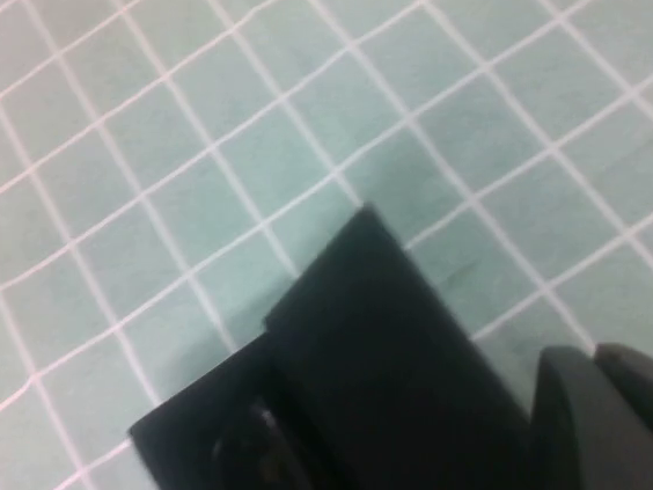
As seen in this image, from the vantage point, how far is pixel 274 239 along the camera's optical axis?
354mm

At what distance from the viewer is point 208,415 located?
0.922 feet

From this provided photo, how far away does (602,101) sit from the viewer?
0.342 meters

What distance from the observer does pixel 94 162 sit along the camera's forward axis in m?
0.395

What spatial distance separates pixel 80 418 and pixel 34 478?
0.114 feet

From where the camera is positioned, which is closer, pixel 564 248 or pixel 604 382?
pixel 604 382

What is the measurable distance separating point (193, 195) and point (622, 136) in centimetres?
21.4

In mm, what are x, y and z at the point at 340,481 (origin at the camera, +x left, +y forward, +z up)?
(-5, 264, -90)

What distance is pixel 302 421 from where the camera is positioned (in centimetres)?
27.4

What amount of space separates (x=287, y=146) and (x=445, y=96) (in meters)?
0.085

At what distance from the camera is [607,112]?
339 millimetres

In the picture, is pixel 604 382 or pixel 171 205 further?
pixel 171 205

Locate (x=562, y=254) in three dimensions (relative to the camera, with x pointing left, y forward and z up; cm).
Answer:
(-10.7, 32.0, -0.4)

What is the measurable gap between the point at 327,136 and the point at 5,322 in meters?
0.196

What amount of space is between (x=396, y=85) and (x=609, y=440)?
0.305 metres

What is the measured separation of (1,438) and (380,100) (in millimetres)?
256

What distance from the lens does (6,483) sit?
33.8 cm

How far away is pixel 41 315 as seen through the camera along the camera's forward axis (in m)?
0.368

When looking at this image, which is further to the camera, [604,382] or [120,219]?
[120,219]

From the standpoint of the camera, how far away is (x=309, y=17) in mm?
397

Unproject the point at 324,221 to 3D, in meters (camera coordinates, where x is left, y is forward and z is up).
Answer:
(0.001, 0.352, 0.012)
